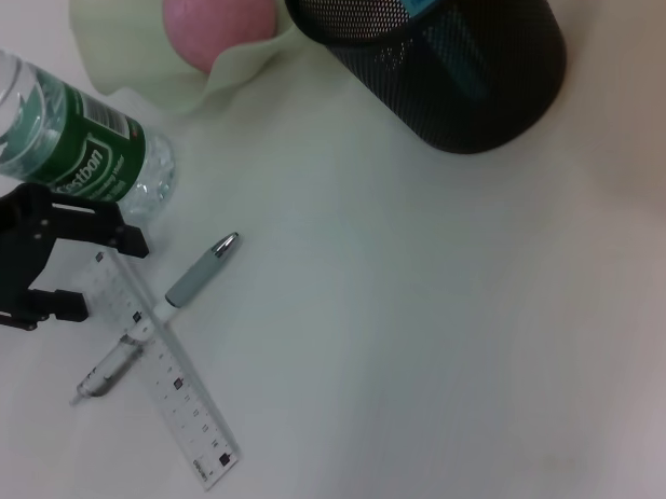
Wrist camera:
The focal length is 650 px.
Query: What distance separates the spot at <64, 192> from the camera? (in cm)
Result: 36.8 cm
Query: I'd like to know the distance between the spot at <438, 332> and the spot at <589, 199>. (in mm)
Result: 85 mm
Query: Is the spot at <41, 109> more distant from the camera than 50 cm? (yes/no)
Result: No
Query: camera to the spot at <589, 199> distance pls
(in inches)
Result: 10.7 in
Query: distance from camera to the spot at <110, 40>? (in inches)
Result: 16.1 in
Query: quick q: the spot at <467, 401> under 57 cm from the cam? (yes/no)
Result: Yes
